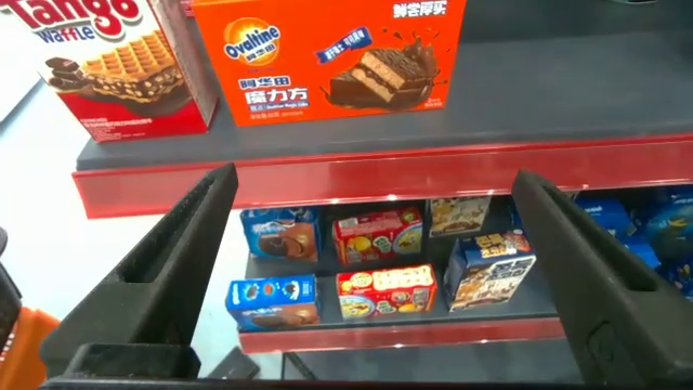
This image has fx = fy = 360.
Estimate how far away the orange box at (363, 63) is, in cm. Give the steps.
True size ≈ 16.3 cm
Edges: (212, 63), (453, 63)
Size in the image = 453 - 212 = 241 px
Depth = focal length · true size / size in the image = 360 · 16.3 / 241 = 24.3 cm
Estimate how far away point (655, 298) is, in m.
0.075
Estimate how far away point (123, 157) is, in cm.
26.7
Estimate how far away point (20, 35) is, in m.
0.214
